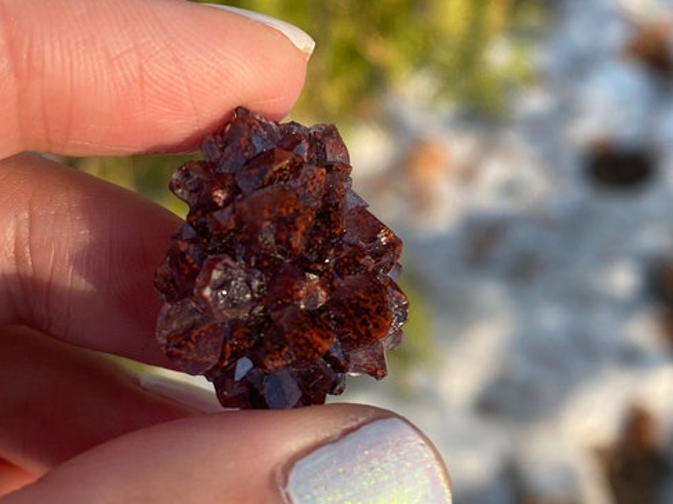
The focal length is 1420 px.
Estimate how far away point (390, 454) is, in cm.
12.2
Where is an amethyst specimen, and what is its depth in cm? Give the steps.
Pixel: (277, 268)
Edges: (254, 113), (293, 406)
Span in pixels = sqrt((293 - 254)**2 + (406 - 113)**2) = 296 px
Actual span ~ 2.7 cm
Distance from the camera = focal length * actual span / span in pixels = 1420 * 2.7 / 296 = 13.0 cm
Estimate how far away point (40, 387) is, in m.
0.164
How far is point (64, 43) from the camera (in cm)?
14.2
